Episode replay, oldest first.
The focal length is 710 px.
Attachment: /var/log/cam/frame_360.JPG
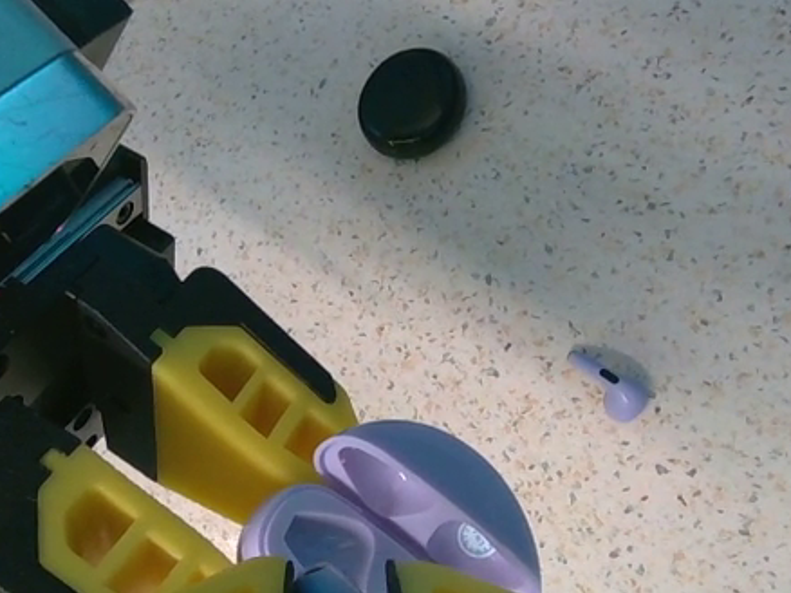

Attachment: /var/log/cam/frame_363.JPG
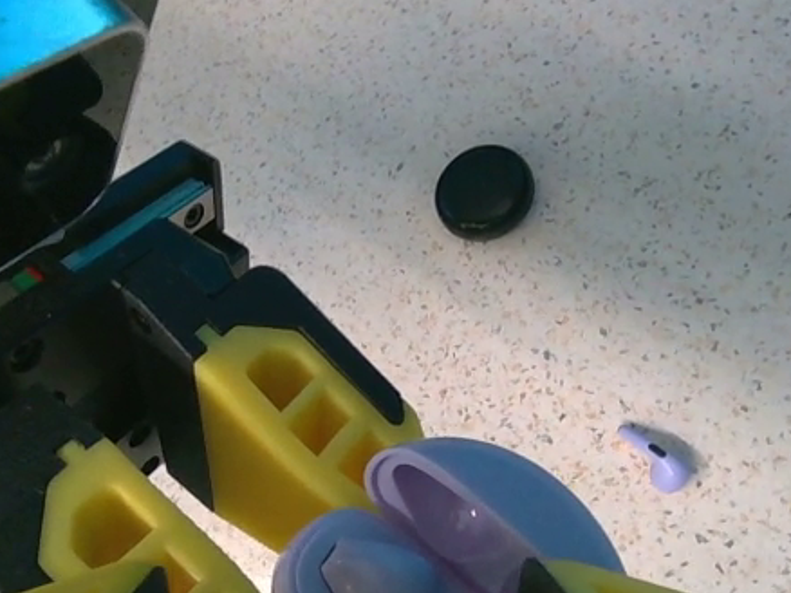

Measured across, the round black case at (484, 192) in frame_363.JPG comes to 47 mm.
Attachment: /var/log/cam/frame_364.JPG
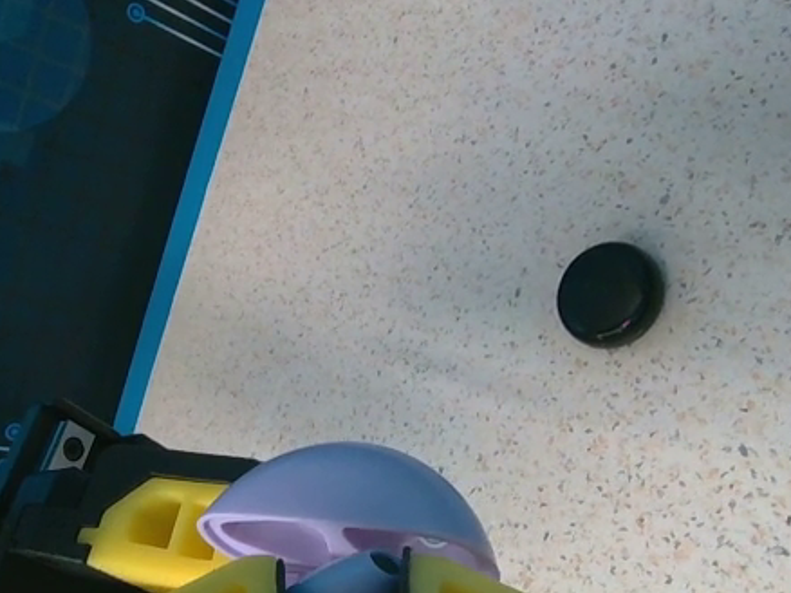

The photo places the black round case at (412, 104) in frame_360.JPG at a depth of 304 mm.
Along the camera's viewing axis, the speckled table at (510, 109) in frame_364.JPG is 409 mm out.
